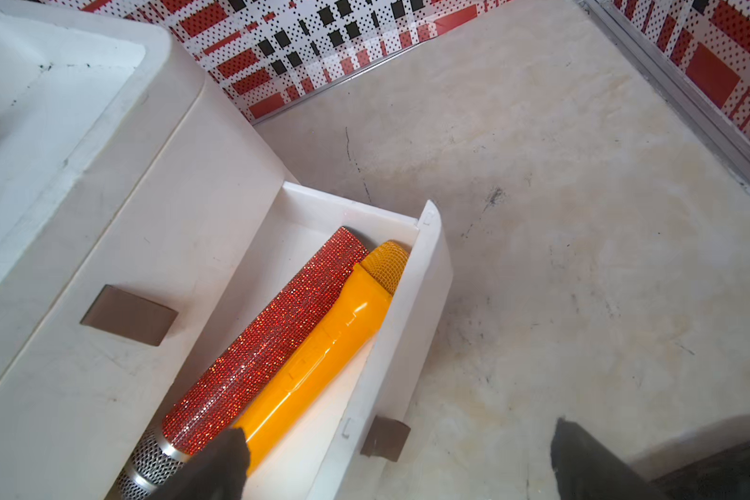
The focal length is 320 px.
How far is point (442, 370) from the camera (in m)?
0.307
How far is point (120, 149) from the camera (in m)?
0.155
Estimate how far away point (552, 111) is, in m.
0.389
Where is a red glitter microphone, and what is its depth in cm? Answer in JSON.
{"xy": [230, 384], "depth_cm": 23.0}
